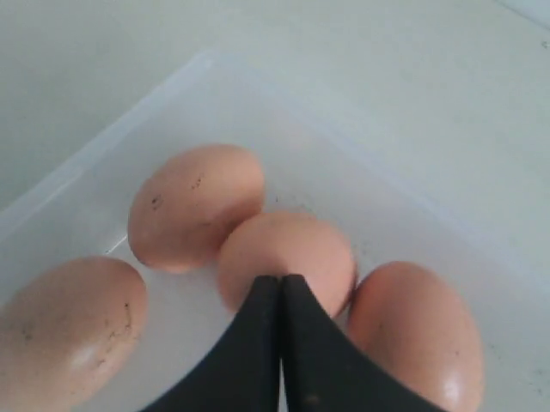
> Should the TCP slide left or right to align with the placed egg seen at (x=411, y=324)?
Right.
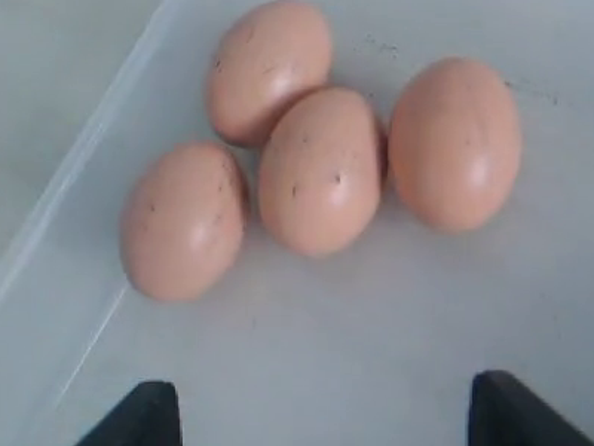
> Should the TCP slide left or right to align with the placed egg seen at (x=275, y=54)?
Left.
